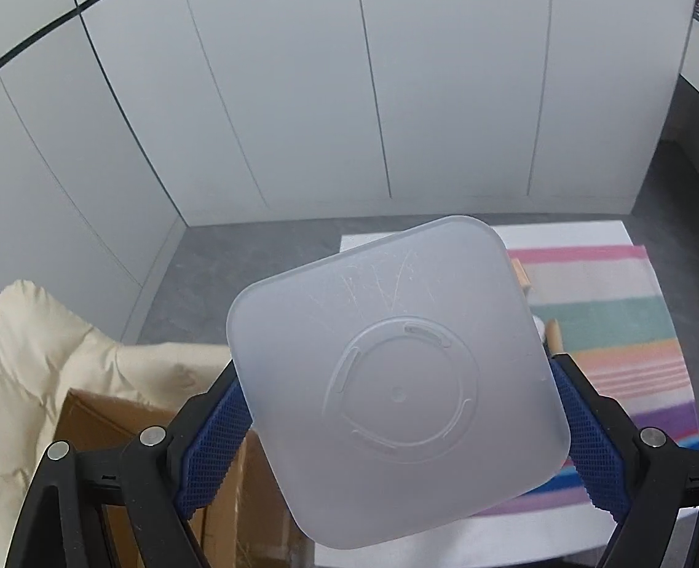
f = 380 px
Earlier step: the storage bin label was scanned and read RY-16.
Estimate how far from the lens the spot at pixel (x=148, y=12) is. (Unit: centimeters)
=> 77.5 cm
Who's farther from the camera here, the spot at pixel (x=118, y=364) or the frosted square plastic lid at (x=396, y=382)?
=> the spot at pixel (x=118, y=364)
What's the range from the camera to the spot at pixel (x=415, y=128)? (Unit: centimeters)
=> 102.2 cm
Please compute the straight-line distance between the frosted square plastic lid at (x=396, y=382) and the spot at pixel (x=118, y=364). (Unit: centimeters)
=> 63.0 cm
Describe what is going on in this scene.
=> A gripper with blue textured pads is holding a translucent, rounded-square plastic piece. Behind it are a white table with a colorful cloth, an open cardboard box and some cream-colored padded fabric. White panels and a grey floor fill the background.
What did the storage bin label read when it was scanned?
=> RY-16
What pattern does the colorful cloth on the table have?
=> Multicolored stripes
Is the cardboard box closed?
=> No, it is open.
